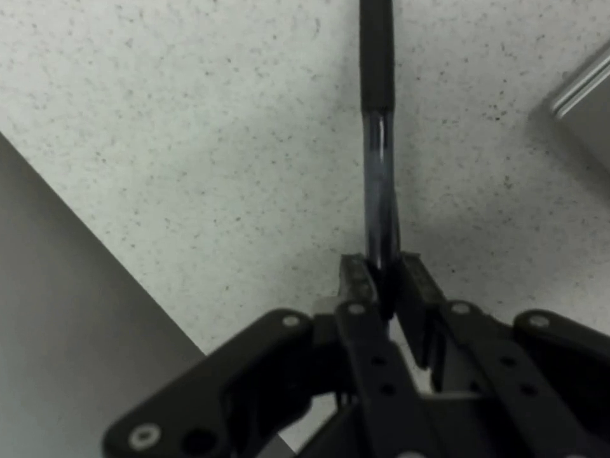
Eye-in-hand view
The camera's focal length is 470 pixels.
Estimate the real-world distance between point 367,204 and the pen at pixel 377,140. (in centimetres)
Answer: Somewhere around 2.3 centimetres.
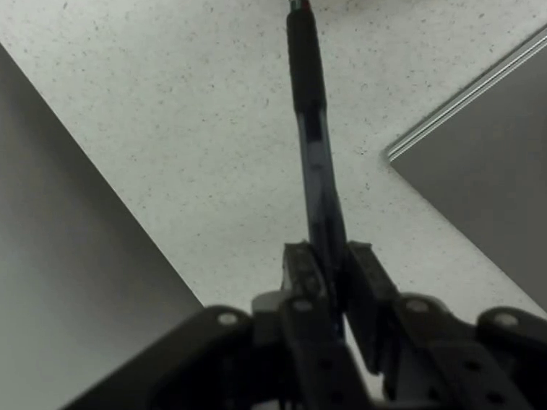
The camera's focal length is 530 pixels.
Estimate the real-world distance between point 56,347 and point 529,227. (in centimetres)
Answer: Somewhere around 40.5 centimetres.
